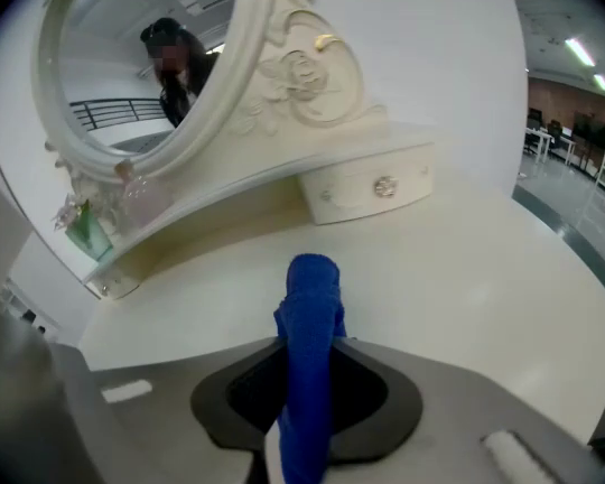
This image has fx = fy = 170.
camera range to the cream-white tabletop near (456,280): 111 millimeters
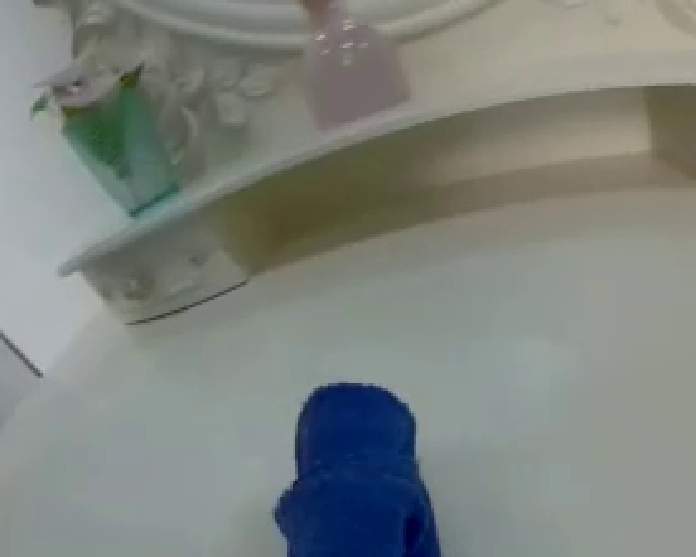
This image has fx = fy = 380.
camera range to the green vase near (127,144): 298 millimeters
